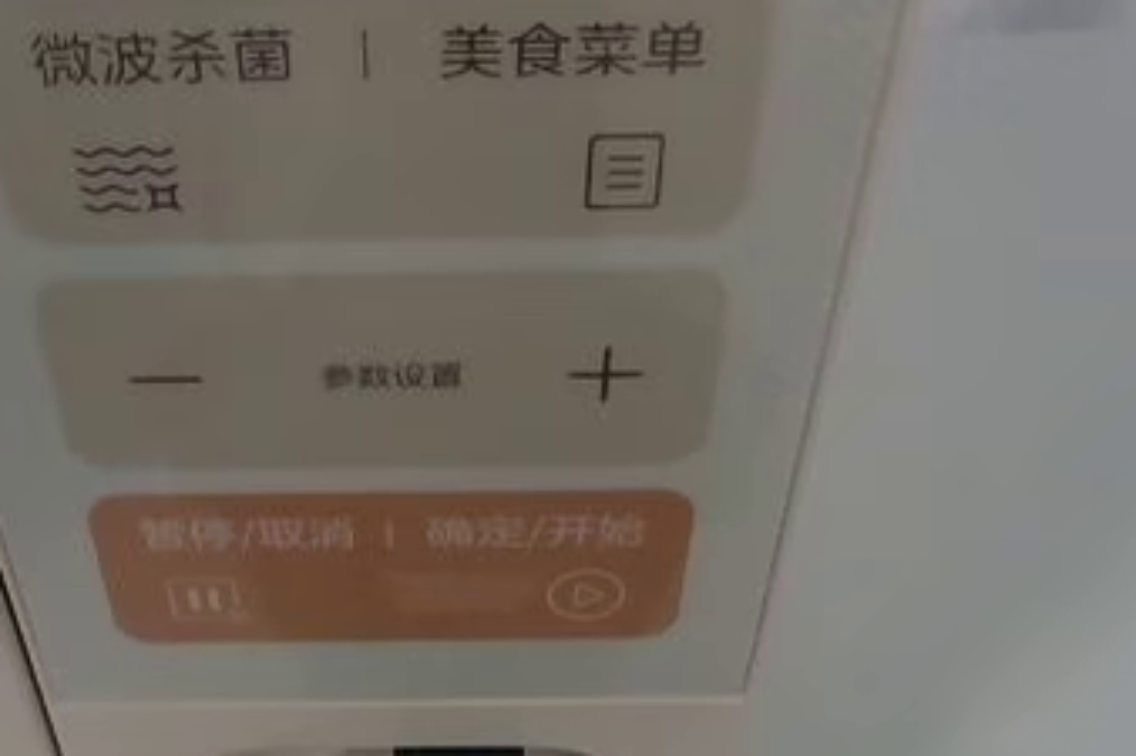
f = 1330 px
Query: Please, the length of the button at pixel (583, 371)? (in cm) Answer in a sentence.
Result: The estimate for the length of the button at pixel (583, 371) is 5.8 centimeters.
